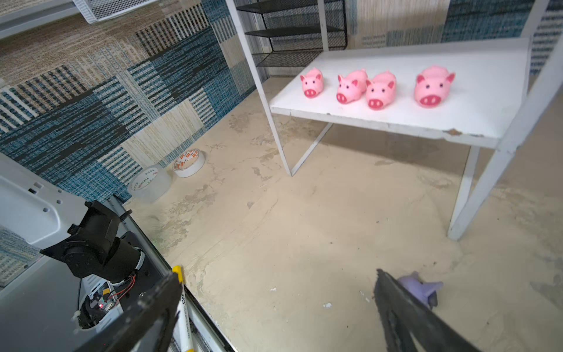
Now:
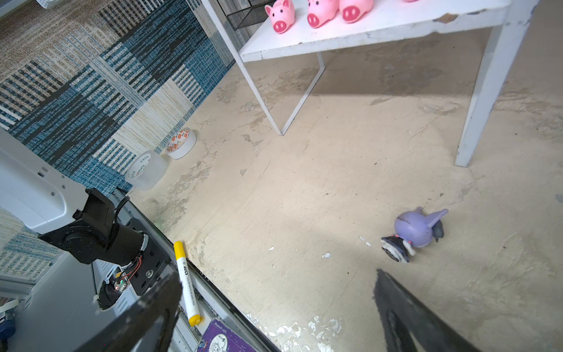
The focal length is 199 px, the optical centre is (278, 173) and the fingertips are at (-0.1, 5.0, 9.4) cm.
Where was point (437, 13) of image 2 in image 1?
[446, 125]
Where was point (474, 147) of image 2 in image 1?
[466, 226]
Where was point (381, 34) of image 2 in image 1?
[400, 128]
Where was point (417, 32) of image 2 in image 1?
[429, 135]
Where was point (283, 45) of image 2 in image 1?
[312, 111]
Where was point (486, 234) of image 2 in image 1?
[472, 308]
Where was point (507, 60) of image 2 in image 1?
[497, 173]
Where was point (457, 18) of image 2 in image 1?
[461, 135]
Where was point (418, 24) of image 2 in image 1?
[430, 130]
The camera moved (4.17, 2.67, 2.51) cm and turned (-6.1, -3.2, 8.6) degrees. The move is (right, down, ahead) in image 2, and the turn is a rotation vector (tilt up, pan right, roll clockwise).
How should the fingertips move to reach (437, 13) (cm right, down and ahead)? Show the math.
In image 1: (446, 125)
Lens distortion: small, but non-square pixels can throw off triangulation
Estimated depth ≈ 14.4 cm
Right of the camera ≈ 11.6 cm
Down from the camera ≈ -10.9 cm
From the fingertips = (right, down, depth) − fingertips = (11.6, -10.9, 14.4) − (-0.1, 5.0, 9.4) = (11.7, -15.9, 5.0) cm
Between the fingers? no
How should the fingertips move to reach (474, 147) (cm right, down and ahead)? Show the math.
In image 1: (466, 226)
Lens distortion: small, but non-square pixels can throw off triangulation
Estimated depth ≈ 20.8 cm
Right of the camera ≈ 20.6 cm
Down from the camera ≈ -2.6 cm
From the fingertips = (right, down, depth) − fingertips = (20.6, -2.6, 20.8) − (-0.1, 5.0, 9.4) = (20.7, -7.6, 11.4) cm
Between the fingers? no
